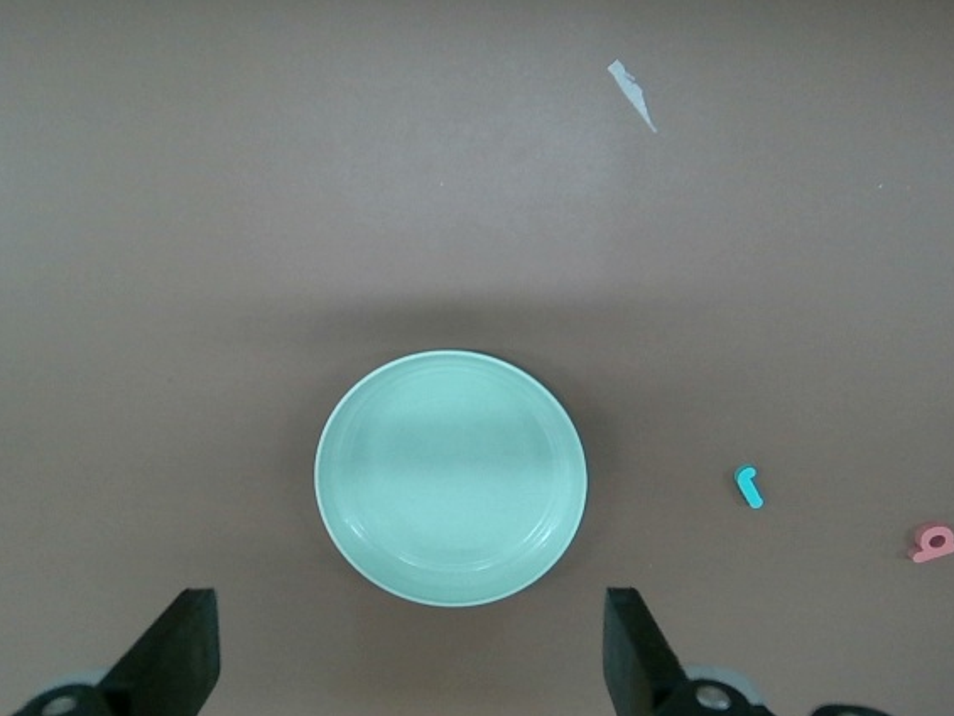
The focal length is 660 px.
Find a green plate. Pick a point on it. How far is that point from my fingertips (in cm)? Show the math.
Where the fingertips would meet: at (413, 602), depth: about 16.4 cm
Green plate: at (451, 475), depth: about 49.7 cm
Forward = object depth - fingertip depth = 49.7 - 16.4 = 33.3 cm
Right of the fingertips: about 0.8 cm
Down from the fingertips: about 2.9 cm
Straight-line distance = sqrt(forward^2 + right^2 + down^2) = sqrt(33.3^2 + 0.8^2 + 2.9^2) = 33.4 cm
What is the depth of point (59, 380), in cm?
50.2
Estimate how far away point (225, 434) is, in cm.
50.4
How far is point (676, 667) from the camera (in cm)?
11.5
